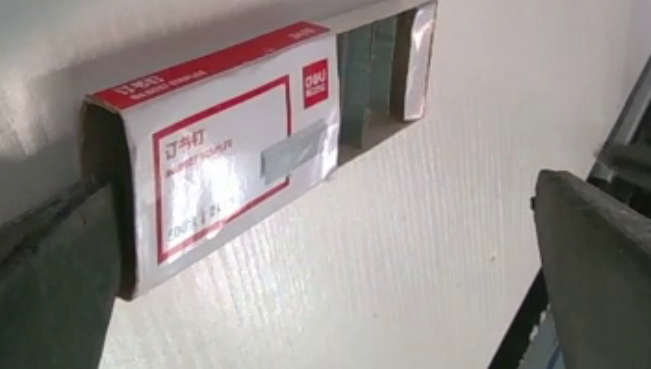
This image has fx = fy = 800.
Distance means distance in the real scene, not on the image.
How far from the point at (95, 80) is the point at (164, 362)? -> 71 mm
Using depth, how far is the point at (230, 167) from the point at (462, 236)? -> 187 mm
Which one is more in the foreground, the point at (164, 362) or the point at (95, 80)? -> the point at (95, 80)
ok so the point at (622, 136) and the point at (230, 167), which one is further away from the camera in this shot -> the point at (622, 136)
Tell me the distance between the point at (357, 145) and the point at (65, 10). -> 101 mm
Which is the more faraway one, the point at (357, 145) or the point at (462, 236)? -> the point at (462, 236)
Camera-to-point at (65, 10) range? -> 134 mm
